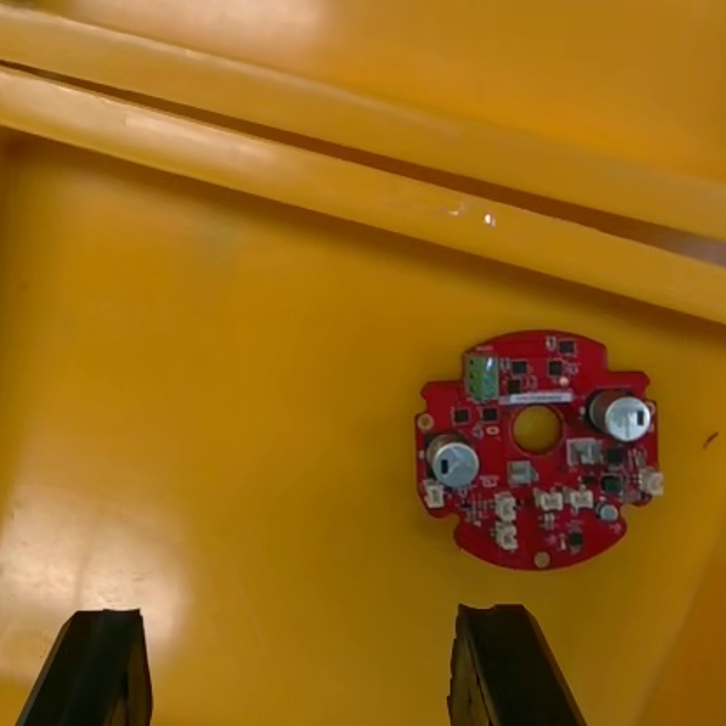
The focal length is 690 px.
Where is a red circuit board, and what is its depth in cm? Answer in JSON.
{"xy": [578, 494], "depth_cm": 25.0}
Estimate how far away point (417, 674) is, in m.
0.287
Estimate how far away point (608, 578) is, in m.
0.276
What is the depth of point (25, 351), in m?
0.261
